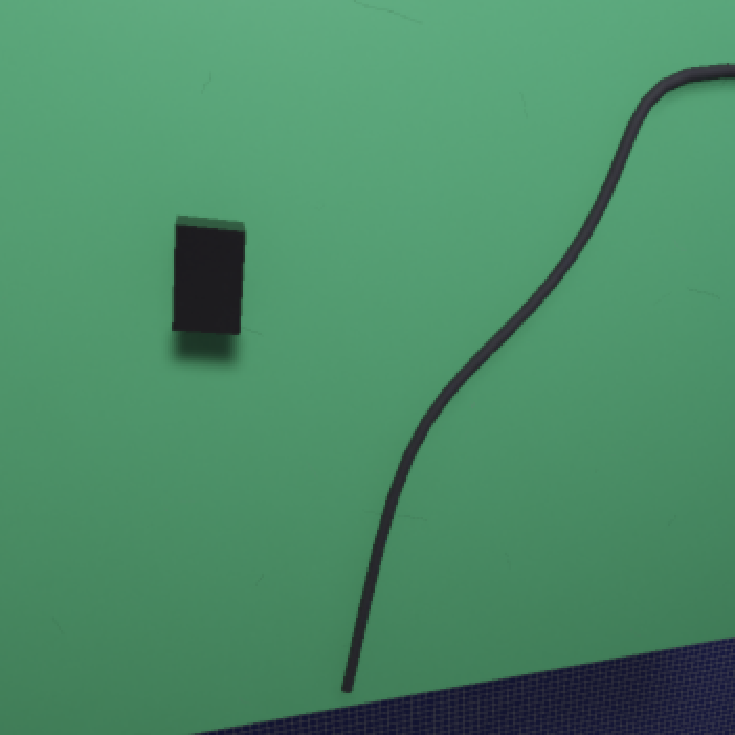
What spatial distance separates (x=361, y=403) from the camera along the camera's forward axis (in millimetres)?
345

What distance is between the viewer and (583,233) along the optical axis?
1.097 feet

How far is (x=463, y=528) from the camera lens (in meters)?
0.374

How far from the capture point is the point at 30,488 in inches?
13.04

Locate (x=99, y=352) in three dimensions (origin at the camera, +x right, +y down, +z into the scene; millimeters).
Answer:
(-103, -5, 320)

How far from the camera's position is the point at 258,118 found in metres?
0.304

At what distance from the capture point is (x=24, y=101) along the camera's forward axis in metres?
0.290

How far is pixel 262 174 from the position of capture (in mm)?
310

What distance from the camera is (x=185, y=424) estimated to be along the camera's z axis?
1.097ft

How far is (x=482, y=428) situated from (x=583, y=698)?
1.224 meters

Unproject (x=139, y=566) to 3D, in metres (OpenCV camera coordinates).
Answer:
(-0.099, 0.087, 0.350)
